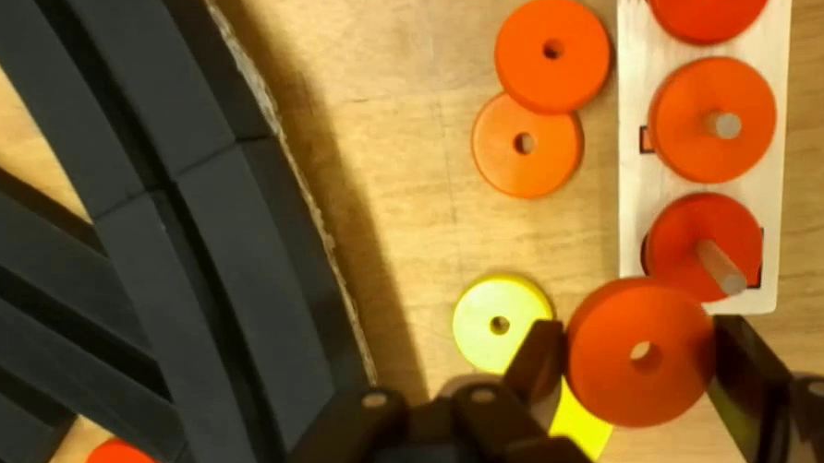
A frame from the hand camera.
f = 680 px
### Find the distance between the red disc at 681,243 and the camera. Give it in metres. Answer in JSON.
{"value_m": 0.220}

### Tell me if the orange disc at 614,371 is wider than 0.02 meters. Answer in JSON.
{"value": true}

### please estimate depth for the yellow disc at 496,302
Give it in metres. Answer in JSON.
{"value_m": 0.243}

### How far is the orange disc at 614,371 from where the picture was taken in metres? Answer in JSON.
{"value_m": 0.157}

